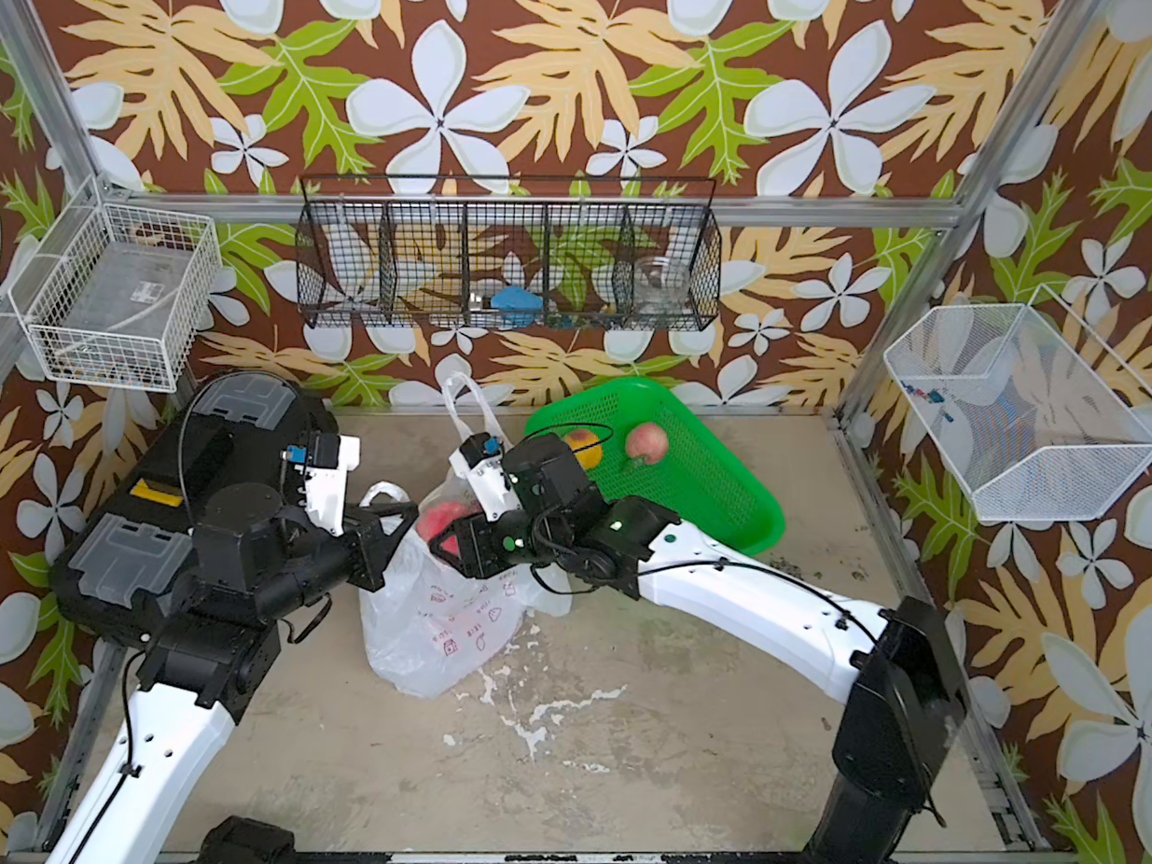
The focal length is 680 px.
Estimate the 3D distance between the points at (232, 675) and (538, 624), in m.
0.538
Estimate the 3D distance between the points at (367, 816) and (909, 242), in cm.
109.3
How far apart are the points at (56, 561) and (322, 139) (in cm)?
63.3
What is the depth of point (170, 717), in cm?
47.6
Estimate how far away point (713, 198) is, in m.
0.919
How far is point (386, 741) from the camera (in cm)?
86.4
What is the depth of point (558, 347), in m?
1.169
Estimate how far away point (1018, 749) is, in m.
0.883
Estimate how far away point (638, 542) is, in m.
0.582
